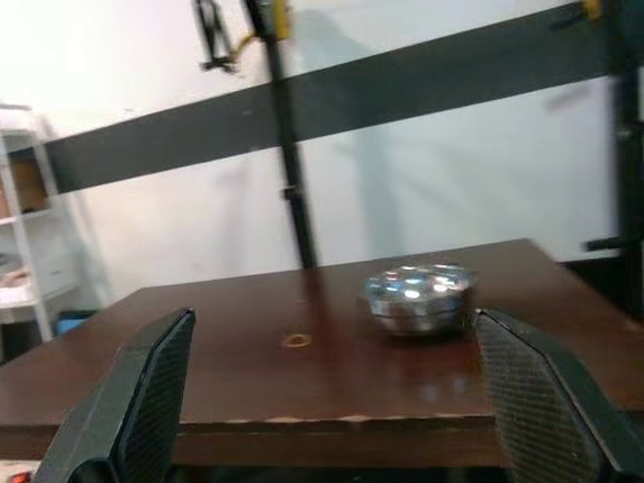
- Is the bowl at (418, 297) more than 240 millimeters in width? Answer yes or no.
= No
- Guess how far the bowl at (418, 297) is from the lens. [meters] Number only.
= 0.56
